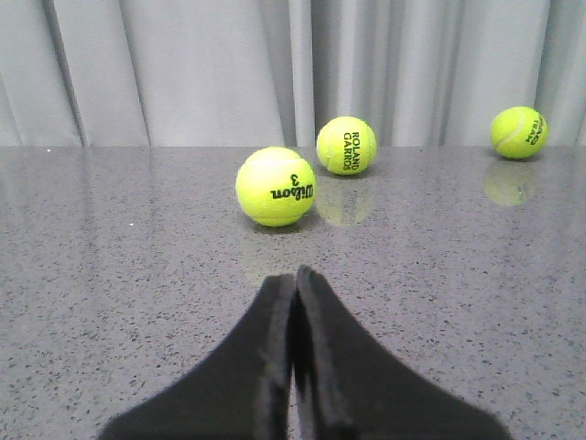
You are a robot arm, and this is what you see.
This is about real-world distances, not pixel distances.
* **Distance (the spot at pixel (37,258), the spot at pixel (273,253)):** 18.1 cm
* **Wilson tennis ball pixel:** (276,186)
